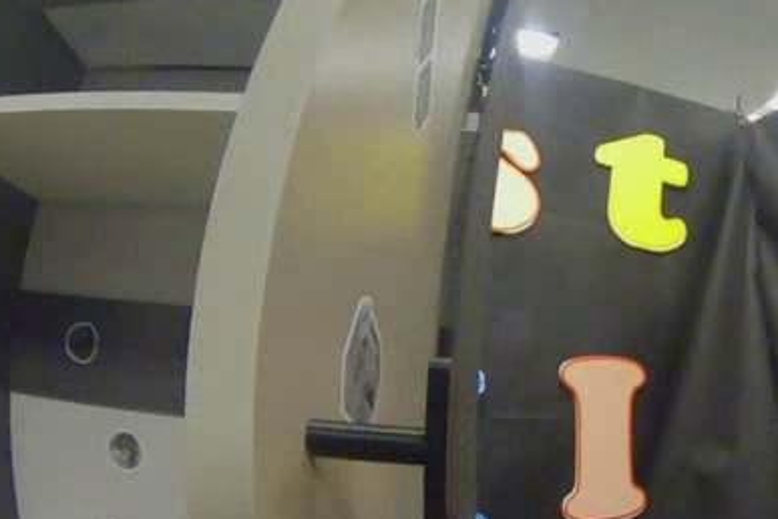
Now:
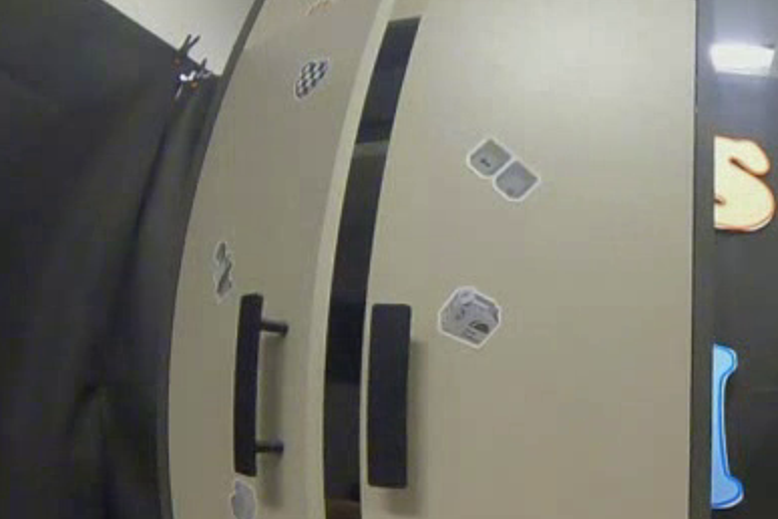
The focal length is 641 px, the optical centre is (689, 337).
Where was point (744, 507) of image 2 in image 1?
out of view
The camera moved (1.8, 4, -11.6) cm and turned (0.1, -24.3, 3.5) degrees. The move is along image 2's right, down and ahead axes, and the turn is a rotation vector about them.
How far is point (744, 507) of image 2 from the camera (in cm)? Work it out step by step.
In image 1: out of view, so can't triangulate
Depth by eye ≈ 103.2 cm
